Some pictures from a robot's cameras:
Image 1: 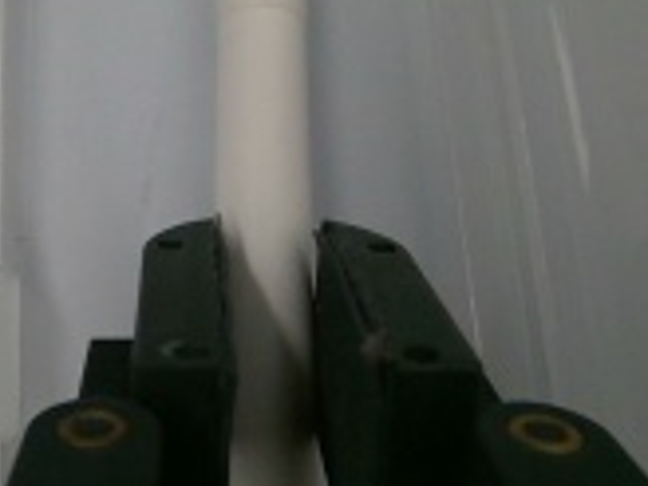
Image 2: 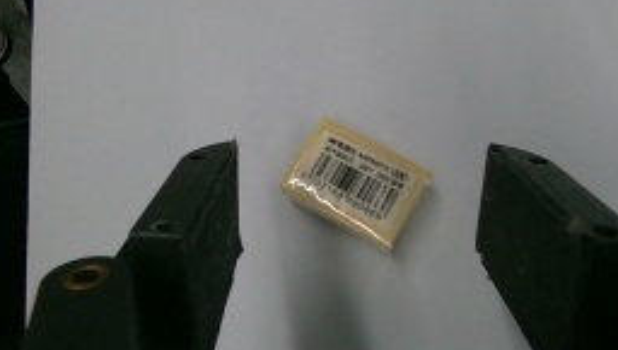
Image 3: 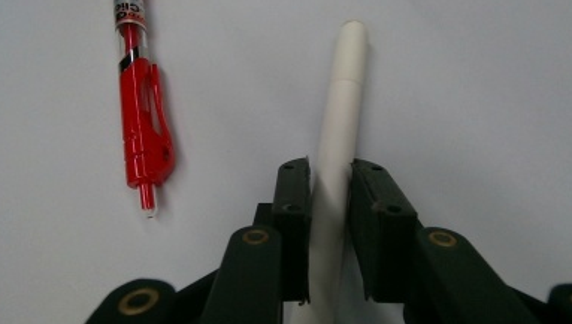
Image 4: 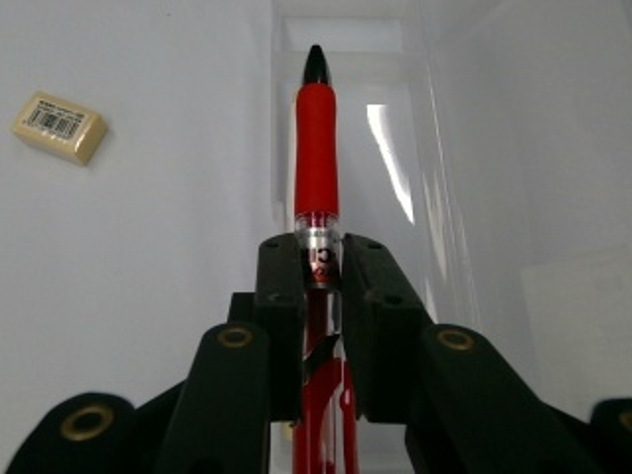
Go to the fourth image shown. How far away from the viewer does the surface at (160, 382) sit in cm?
roughly 16.1 cm
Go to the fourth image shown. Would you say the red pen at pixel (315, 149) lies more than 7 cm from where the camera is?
yep
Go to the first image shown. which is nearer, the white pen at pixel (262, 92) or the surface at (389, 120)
the white pen at pixel (262, 92)
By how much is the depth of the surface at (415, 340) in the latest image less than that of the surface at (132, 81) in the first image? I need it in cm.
6.0 cm
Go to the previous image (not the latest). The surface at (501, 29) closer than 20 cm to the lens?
yep
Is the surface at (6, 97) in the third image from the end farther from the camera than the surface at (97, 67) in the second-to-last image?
yep
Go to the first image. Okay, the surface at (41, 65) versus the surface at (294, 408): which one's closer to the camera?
the surface at (294, 408)
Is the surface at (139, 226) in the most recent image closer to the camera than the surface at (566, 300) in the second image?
nope
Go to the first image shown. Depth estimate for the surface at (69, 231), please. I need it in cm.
roughly 12.3 cm
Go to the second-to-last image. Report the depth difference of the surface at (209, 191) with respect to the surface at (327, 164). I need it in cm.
roughly 2.4 cm
